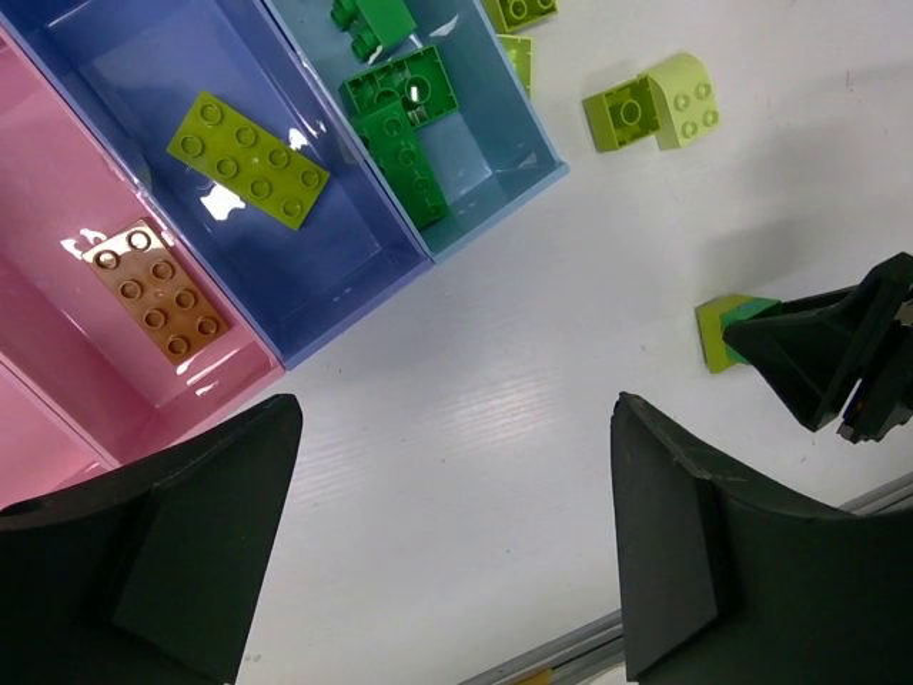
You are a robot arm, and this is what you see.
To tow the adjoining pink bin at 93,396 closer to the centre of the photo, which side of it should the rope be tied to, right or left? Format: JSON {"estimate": "right"}
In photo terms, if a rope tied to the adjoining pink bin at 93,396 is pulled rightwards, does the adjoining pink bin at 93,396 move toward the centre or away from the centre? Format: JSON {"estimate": "toward the centre"}
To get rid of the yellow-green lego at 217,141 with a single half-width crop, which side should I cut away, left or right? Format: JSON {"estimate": "left"}
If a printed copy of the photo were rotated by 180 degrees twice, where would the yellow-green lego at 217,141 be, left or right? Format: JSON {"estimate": "left"}
